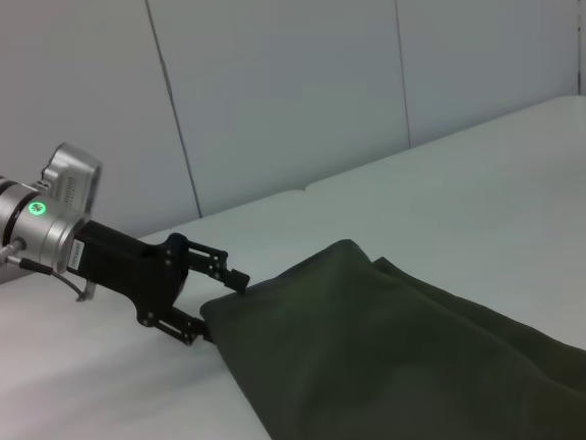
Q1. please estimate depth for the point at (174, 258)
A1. 52.4 cm.

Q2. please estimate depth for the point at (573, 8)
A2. 109.6 cm.

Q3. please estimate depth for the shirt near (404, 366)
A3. 47.8 cm.

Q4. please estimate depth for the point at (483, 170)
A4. 86.7 cm.

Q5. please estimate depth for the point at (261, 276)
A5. 68.1 cm.

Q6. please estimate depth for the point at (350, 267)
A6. 61.1 cm.

